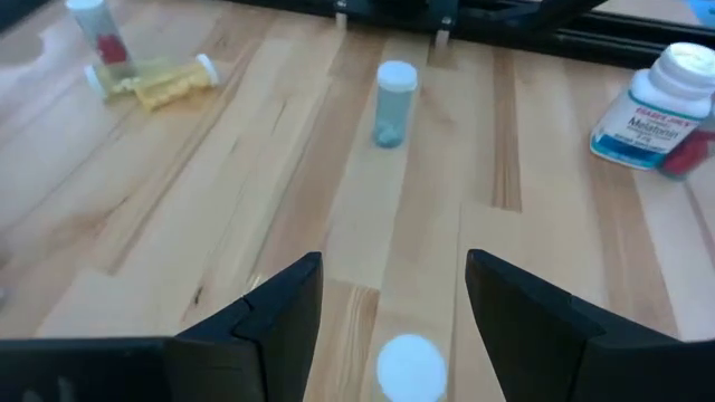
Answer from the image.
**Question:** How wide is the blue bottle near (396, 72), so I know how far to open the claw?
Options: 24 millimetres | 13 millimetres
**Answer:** 24 millimetres

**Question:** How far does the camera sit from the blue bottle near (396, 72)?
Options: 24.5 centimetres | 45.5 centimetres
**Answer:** 24.5 centimetres

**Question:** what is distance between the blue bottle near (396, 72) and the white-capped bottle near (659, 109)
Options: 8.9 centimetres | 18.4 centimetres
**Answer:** 18.4 centimetres

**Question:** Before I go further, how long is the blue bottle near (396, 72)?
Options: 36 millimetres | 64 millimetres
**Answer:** 64 millimetres

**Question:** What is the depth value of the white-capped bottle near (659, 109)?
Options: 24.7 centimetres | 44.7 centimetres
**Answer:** 24.7 centimetres

